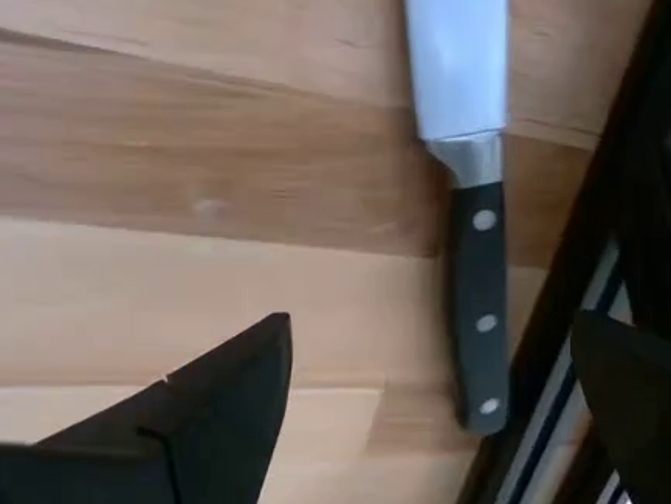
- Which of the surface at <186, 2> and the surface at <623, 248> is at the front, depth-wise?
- The surface at <186, 2>.
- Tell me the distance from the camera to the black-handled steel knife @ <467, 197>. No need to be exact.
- 0.16 meters.
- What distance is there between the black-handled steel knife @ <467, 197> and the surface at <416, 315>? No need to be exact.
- 0.06 meters.
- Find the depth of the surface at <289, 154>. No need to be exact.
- 0.16 meters.
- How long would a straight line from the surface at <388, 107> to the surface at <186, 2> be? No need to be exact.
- 0.06 meters.
